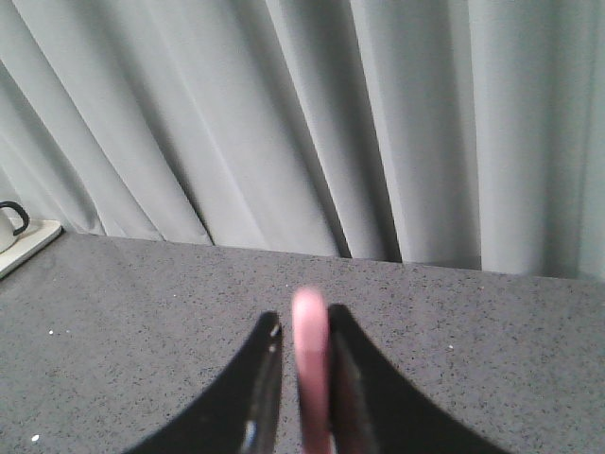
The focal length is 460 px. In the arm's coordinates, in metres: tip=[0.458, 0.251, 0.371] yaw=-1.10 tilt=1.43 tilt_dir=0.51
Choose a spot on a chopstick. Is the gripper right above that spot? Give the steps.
Chopstick: at (310, 369)
Spot straight below the gripper: below the picture
Error right in the picture ≈ 0.002 m
Error up in the picture ≈ -0.018 m (measured parallel to the ground, though from here the point appears above the landing spot)
Picture right, in the arm's axes = (cos(yaw), sin(yaw)) = (cos(-1.10), sin(-1.10)) = (0.454, -0.891)
Picture up, in the arm's axes = (-sin(yaw), cos(yaw)) = (0.891, 0.454)
Move = error right × picture right + error up × picture up = 0.002 × (0.454, -0.891) + (-0.018) × (0.891, 0.454) = (-0.015, -0.010) m
Target = tip + move = (0.458, 0.251) + (-0.015, -0.010) = (0.443, 0.241) m
Distance to move = √((-0.015)² + (-0.010)²) = 0.018 m
Lined up (within 0.02 m)? 0.018 < 0.02, so yes
